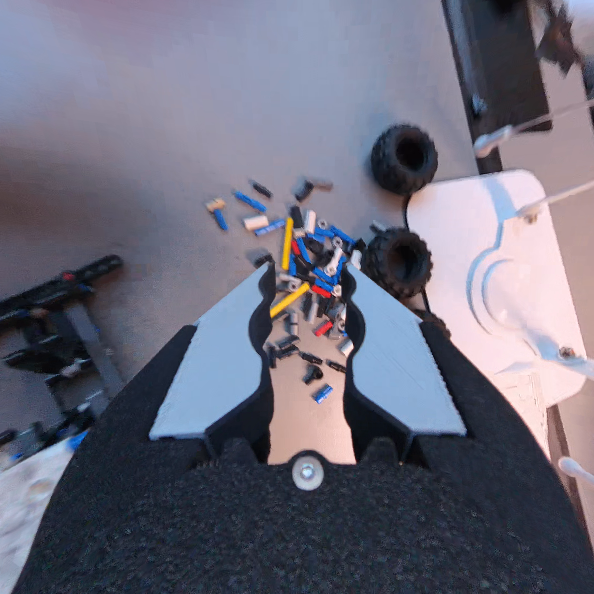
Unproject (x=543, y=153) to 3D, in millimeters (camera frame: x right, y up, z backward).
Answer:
(263, 153, -282)

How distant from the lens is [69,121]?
0.616 feet

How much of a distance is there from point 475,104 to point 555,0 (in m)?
0.186

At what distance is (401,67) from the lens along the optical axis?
247 millimetres

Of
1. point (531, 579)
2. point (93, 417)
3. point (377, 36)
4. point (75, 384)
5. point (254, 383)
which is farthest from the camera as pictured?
point (377, 36)

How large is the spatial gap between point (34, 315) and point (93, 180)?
0.092m

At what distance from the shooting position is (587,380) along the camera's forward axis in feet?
0.904

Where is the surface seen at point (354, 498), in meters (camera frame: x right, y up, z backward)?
(0.010, -0.035, -0.048)

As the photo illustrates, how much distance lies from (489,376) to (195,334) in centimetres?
26.5

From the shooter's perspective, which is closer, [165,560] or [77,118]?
[165,560]

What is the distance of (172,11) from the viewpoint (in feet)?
0.672

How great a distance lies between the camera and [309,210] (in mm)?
214

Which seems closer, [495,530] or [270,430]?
[495,530]

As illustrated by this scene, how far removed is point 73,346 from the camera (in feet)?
0.558

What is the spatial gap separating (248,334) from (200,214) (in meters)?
0.144

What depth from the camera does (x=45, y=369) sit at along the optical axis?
6.51 inches

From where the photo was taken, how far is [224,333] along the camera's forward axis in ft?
0.299

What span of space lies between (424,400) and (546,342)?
281mm

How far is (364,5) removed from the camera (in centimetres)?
24.1

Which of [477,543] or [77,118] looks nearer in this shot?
[477,543]

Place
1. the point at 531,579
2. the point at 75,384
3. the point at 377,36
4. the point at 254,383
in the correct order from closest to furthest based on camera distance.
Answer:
1. the point at 531,579
2. the point at 254,383
3. the point at 75,384
4. the point at 377,36

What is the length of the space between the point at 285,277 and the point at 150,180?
4.51 inches

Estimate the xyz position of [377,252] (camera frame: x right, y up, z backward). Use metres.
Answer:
(0.061, 0.034, -0.207)
